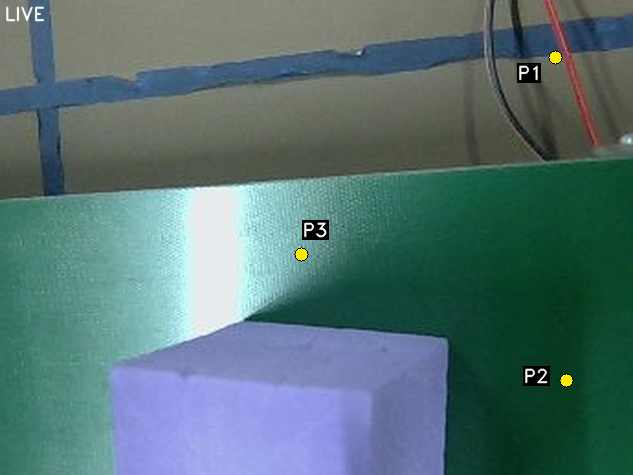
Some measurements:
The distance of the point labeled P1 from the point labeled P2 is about 0.11 m.
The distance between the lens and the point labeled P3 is 0.23 m.
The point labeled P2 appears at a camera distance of 0.20 m.
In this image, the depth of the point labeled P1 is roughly 0.26 m.
